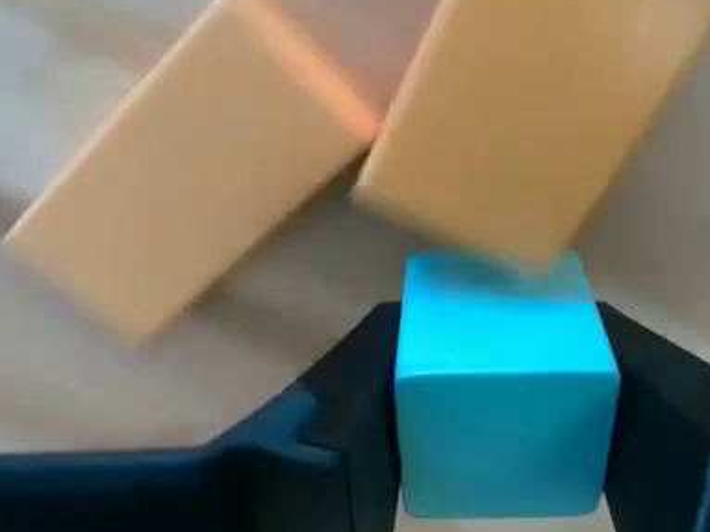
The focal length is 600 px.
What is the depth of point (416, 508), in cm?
8.6
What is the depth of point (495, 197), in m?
0.084
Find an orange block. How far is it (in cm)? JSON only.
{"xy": [241, 123], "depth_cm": 9.6}
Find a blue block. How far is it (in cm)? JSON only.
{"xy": [507, 373], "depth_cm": 7.6}
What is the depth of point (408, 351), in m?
0.080
